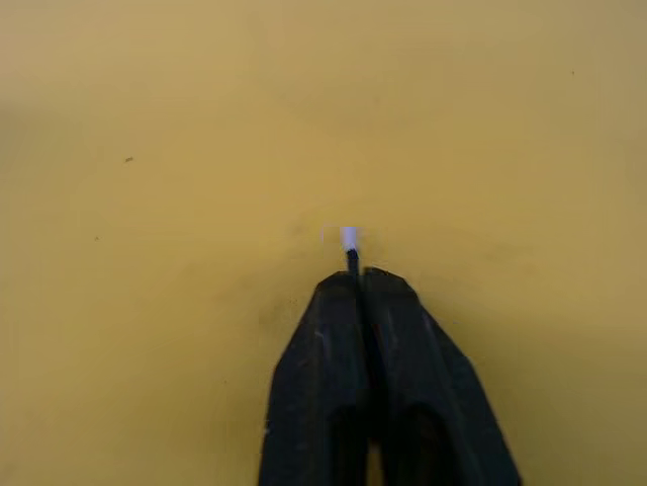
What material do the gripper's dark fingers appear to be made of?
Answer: Black plastic or rubber
Is the point at [440, 230] farther from the camera than the point at [382, 340], or is it the other way around?
Answer: point at [440, 230]
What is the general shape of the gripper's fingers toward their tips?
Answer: Tapered, narrowing toward blunt tips
How far back from the lens is the point at [461, 272]? I need it in mm. Number only.
Answer: 106
How much extra depth does the spot at [350, 243] have over the point at [392, 291]? I need it in mm. Number only.
Answer: 24
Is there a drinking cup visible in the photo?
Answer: No, there is no drinking cup visible in the photo.
